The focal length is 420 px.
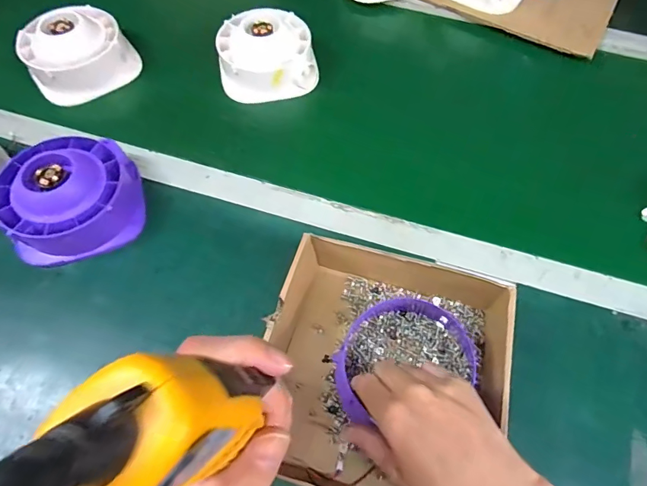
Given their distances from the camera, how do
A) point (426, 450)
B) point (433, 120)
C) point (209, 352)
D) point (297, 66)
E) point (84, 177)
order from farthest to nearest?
point (433, 120) > point (297, 66) > point (84, 177) > point (426, 450) > point (209, 352)

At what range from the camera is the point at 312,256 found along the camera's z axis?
17.99 inches

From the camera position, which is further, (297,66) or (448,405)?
(297,66)

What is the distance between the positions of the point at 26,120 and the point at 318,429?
57.3 cm

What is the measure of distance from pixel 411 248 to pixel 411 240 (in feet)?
0.034

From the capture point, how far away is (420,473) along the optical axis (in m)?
0.264

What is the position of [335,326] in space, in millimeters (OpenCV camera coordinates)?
(14, 85, 430)

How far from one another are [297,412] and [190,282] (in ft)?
0.618

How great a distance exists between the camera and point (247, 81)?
0.568 m

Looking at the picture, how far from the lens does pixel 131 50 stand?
625 mm

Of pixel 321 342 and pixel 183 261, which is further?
pixel 183 261

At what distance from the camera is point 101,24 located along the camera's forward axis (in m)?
0.589

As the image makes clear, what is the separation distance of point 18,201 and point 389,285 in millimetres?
391

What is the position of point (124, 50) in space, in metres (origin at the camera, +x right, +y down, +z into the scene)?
(-0.276, -0.270, 0.606)

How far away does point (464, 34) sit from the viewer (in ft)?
2.417

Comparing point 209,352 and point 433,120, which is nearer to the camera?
point 209,352

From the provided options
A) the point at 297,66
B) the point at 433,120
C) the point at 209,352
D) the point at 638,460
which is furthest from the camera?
the point at 433,120

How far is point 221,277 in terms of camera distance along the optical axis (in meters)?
0.485

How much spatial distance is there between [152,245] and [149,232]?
1.6cm

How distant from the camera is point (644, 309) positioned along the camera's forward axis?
434mm

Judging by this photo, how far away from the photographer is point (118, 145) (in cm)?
51.3

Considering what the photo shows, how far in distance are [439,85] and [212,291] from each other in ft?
1.963

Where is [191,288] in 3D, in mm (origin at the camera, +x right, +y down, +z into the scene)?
(-144, 49, 478)
